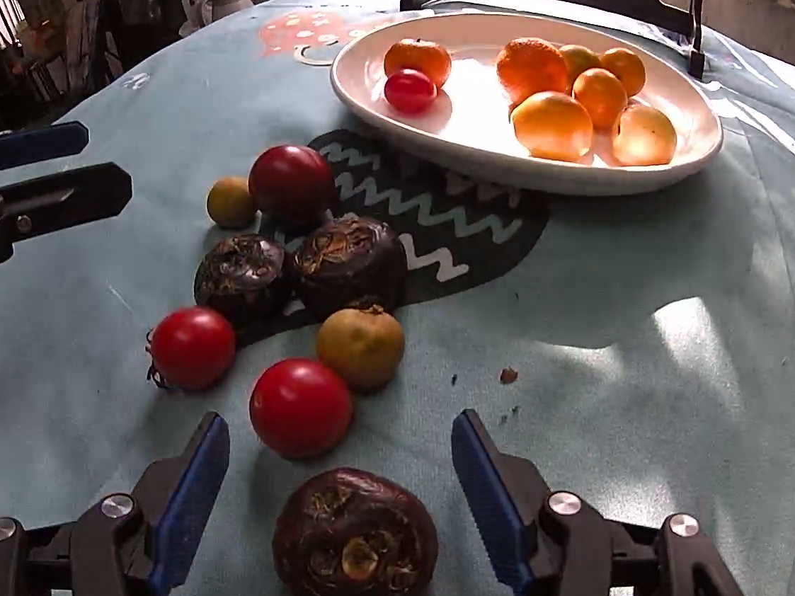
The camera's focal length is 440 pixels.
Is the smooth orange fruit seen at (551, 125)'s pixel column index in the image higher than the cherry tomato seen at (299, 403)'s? Yes.
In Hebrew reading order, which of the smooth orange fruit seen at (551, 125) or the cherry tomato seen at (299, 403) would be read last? The cherry tomato.
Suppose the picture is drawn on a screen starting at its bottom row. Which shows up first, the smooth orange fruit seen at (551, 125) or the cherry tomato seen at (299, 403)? The cherry tomato.
